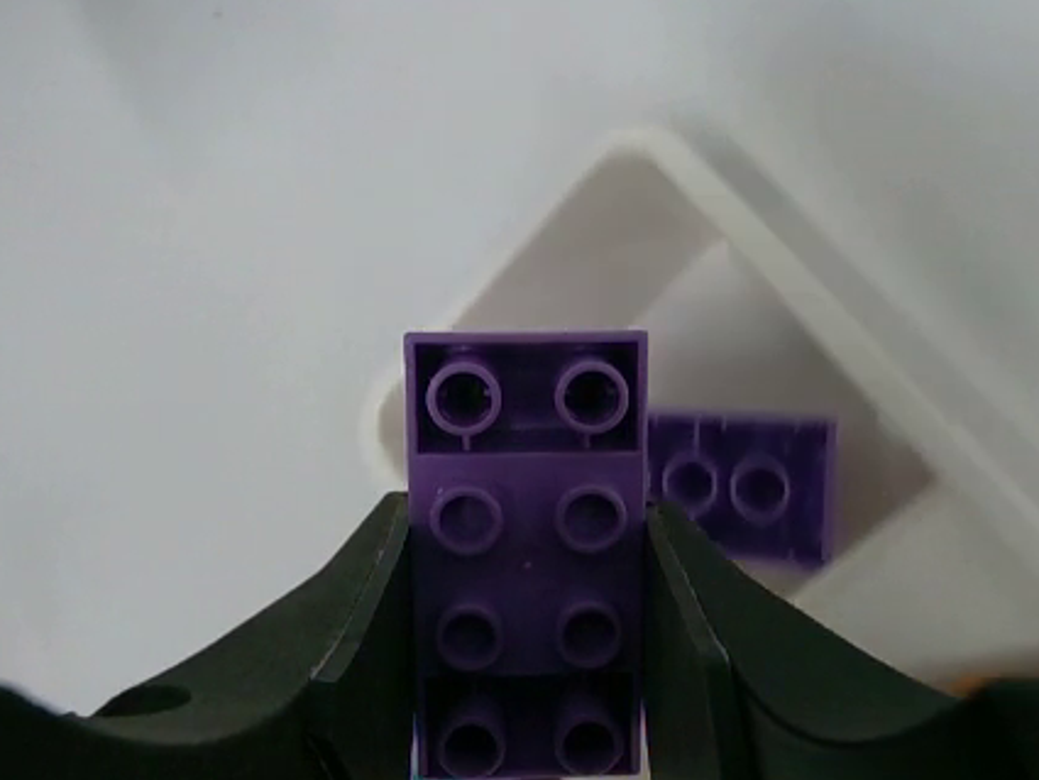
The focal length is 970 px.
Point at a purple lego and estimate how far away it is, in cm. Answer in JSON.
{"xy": [526, 438], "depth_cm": 13.1}
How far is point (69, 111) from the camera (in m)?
0.37
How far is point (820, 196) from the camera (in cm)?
22.7
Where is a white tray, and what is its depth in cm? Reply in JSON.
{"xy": [825, 304], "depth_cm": 16.8}
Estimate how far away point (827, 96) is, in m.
0.23
